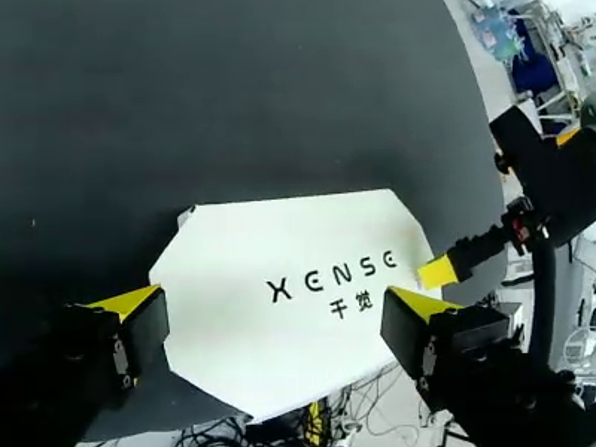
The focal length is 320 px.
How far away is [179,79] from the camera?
0.23 meters

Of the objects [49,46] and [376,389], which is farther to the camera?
[376,389]

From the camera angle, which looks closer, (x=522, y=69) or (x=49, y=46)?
(x=49, y=46)

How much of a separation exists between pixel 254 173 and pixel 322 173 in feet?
0.24

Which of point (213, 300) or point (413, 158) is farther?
point (413, 158)

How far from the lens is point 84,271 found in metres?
0.19

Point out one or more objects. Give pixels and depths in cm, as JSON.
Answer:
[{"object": "box", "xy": [289, 304], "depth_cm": 21.0}]

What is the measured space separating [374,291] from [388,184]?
6.00 inches

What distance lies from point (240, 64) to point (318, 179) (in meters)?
0.13

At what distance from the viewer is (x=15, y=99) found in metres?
0.16

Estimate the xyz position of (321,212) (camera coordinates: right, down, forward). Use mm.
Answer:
(18, -9, 249)

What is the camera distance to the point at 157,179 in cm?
22.2

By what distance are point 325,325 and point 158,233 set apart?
0.14 meters

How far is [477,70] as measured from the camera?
2419mm

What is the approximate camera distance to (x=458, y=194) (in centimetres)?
44.6

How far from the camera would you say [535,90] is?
9.859 ft

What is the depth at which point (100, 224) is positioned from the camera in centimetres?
19.7

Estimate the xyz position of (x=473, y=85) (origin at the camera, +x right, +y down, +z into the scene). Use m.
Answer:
(0.381, -0.277, 0.550)
